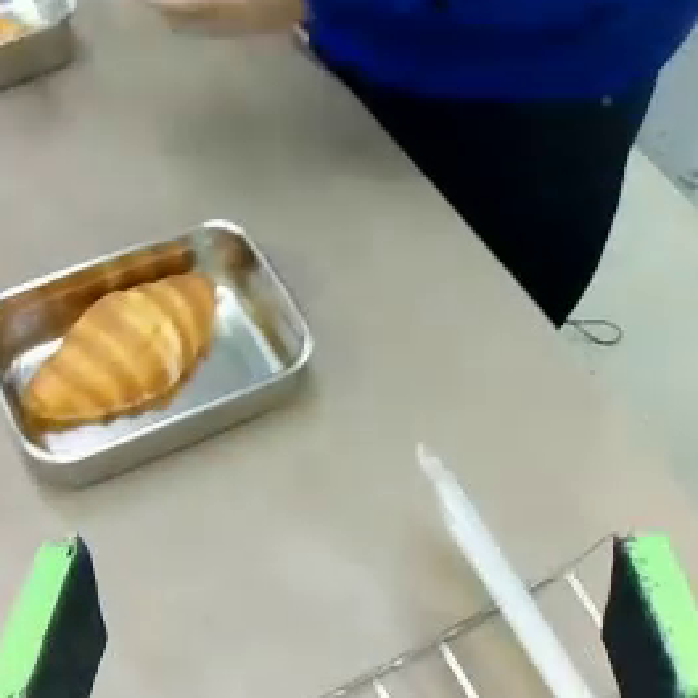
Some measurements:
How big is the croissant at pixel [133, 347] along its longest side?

Around 12.1 cm

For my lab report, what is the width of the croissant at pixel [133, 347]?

Around 7.3 cm

